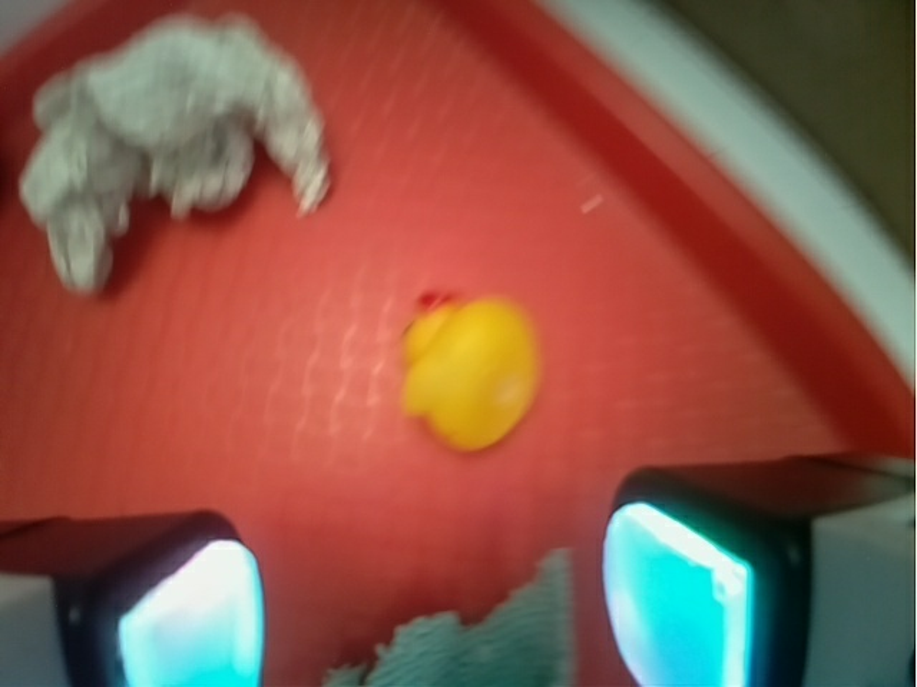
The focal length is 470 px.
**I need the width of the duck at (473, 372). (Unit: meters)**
roughly 0.030m

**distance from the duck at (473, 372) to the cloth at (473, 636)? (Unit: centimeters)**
It's about 5.9cm.

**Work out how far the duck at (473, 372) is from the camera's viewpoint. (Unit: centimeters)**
9.5cm or so.

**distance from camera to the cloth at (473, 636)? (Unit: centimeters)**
Roughly 10.2cm from the viewpoint.

